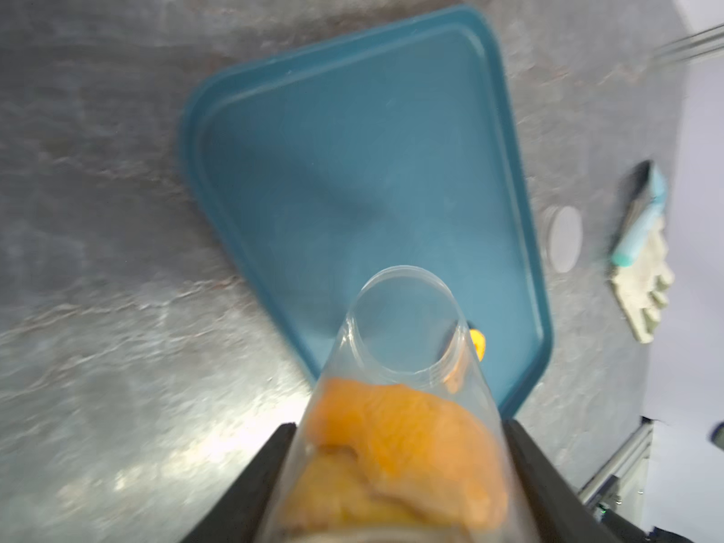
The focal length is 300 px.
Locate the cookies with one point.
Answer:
(398, 437)

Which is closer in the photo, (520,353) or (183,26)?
(183,26)

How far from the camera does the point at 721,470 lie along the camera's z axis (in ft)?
1.747

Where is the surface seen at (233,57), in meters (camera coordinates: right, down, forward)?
(-0.055, -0.087, 0.137)

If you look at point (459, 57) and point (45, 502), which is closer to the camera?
point (45, 502)

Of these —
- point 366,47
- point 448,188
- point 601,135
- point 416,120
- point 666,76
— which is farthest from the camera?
point 666,76

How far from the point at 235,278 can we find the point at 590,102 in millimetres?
388

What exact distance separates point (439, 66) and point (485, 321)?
0.594ft

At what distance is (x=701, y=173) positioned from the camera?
50.4 cm

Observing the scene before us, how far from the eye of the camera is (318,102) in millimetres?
155

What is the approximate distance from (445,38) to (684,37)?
61.0 cm

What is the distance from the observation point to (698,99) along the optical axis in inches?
19.63

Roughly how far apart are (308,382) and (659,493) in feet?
3.002

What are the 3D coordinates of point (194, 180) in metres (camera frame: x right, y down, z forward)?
(-0.068, -0.035, 0.133)

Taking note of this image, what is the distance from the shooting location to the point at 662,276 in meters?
0.496

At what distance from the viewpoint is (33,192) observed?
11.3 cm

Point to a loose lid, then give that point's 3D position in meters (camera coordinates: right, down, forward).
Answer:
[565, 240], at (0.213, -0.030, 0.298)

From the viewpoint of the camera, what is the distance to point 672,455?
592 mm

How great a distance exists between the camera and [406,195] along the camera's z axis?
0.191m
